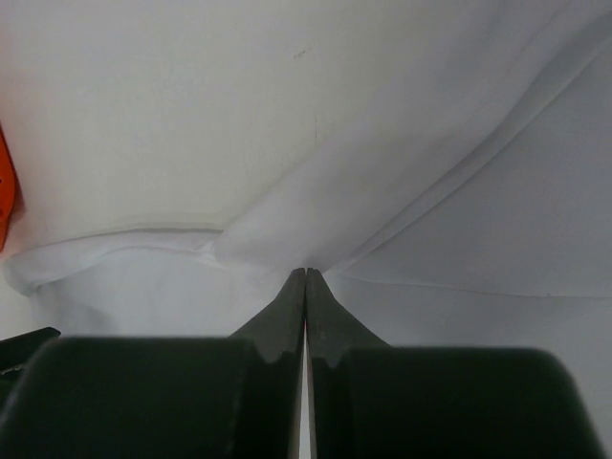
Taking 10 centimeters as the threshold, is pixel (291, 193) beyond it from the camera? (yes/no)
Yes.

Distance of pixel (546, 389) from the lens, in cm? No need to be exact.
3 centimeters.

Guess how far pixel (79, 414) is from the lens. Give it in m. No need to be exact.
0.03 meters.

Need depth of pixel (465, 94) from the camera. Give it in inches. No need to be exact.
5 inches.

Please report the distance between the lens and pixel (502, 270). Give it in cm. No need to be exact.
13 centimeters.

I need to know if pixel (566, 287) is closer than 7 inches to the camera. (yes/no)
Yes.

